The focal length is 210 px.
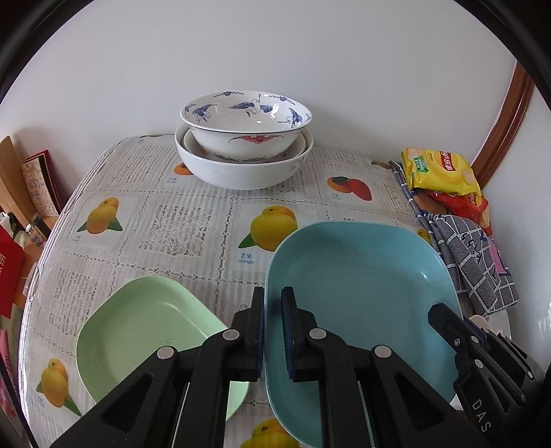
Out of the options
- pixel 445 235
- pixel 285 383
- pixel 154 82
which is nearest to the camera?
pixel 285 383

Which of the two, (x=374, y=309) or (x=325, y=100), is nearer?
(x=374, y=309)

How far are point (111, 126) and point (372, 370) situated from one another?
55.9cm

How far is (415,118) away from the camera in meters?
0.34

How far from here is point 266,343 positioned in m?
0.10

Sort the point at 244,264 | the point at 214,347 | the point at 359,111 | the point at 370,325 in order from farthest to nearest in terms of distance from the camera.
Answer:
1. the point at 359,111
2. the point at 244,264
3. the point at 370,325
4. the point at 214,347

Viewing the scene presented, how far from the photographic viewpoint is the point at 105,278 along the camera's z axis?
184 millimetres

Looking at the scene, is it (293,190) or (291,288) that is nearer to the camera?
(291,288)

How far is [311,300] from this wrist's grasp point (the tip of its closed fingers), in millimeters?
28

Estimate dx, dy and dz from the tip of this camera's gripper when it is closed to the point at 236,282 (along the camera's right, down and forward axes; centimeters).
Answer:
(-3.6, 0.9, 8.2)

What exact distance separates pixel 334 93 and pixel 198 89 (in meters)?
0.26

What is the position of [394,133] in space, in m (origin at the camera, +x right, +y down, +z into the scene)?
(0.274, -0.238, 0.375)

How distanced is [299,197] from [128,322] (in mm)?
261

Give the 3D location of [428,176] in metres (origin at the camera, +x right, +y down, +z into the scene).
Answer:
(0.300, -0.122, 0.311)

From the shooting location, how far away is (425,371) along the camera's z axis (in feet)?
0.34

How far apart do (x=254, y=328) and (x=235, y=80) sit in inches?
15.43

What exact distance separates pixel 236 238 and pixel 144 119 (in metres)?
0.34

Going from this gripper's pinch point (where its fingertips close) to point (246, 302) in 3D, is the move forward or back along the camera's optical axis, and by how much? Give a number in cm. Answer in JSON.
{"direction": "forward", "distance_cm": 7.1}

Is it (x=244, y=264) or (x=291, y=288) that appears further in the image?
(x=244, y=264)

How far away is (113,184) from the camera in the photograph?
0.871 ft

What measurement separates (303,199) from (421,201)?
0.825 feet

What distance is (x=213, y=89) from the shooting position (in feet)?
1.00

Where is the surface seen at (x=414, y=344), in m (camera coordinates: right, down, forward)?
(0.112, 0.082, 0.124)

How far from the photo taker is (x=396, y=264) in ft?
0.49

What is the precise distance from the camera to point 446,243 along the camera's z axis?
9.99 inches

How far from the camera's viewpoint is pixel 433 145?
38.2cm

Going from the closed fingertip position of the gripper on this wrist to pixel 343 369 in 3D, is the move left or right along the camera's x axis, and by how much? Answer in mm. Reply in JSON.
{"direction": "right", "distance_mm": 24}
